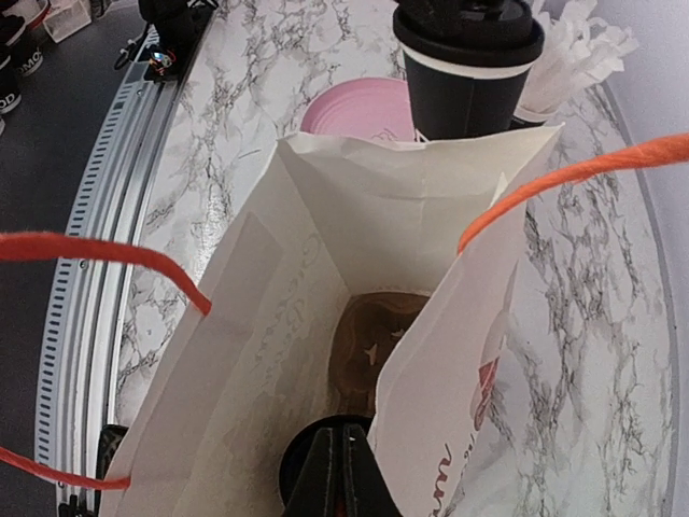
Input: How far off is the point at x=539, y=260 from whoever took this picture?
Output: 39.6 cm.
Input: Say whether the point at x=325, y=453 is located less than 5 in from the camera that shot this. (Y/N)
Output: Y.
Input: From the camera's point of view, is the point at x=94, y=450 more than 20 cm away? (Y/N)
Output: Y.
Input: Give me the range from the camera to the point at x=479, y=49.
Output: 15.4 cm.
